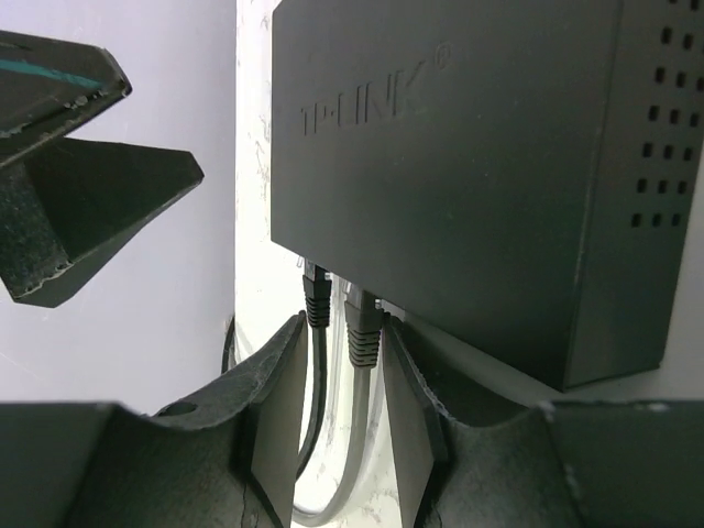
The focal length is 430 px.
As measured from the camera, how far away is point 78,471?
31mm

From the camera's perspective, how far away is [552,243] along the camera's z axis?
63 mm

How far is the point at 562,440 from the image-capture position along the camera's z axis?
0.033 m

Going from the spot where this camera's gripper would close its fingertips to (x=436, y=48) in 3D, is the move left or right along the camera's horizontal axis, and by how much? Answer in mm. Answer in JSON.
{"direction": "right", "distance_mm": 19}

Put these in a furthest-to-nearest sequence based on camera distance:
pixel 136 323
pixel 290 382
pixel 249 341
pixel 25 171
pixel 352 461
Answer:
pixel 136 323, pixel 249 341, pixel 352 461, pixel 25 171, pixel 290 382

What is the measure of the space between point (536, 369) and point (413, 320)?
0.072 meters

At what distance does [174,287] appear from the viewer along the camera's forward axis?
17.72 inches

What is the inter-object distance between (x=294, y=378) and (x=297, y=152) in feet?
0.284

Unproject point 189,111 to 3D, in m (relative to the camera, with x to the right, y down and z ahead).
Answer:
(-0.153, -0.147, 0.410)

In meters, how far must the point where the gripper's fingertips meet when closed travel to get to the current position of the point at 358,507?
0.094

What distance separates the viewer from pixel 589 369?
2.51 inches

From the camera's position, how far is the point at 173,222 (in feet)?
1.416

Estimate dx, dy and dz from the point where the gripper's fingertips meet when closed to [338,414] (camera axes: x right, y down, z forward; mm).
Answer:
(-4, 49, 53)

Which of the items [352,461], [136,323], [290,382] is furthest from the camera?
[136,323]

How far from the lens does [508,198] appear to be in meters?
0.070

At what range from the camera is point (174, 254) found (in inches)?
17.35

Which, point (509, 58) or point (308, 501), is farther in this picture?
point (308, 501)

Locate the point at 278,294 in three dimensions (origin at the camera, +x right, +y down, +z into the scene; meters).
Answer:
(-0.047, 0.019, 0.284)

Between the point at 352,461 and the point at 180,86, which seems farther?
the point at 180,86

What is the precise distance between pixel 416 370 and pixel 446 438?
0.119ft

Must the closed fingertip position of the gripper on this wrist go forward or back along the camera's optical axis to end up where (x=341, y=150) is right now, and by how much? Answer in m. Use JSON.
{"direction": "back", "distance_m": 0.023}

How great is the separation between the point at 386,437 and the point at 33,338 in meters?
0.402

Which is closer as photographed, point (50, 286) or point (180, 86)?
point (50, 286)

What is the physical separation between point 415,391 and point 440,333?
0.047m

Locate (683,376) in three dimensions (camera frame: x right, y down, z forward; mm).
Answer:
(55, 18, 70)

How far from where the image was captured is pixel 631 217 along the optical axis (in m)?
0.064
